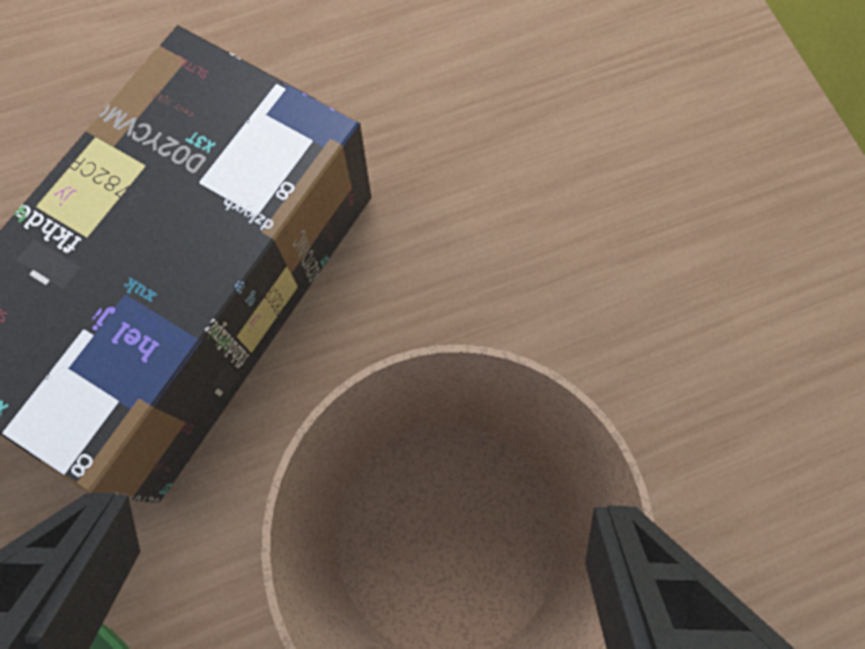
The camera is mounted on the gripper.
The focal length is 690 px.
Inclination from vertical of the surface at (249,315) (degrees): 0
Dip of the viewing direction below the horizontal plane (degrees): 73
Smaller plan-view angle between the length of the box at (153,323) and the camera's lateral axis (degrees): 59
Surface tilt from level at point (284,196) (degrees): 0
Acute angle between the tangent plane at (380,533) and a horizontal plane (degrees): 0
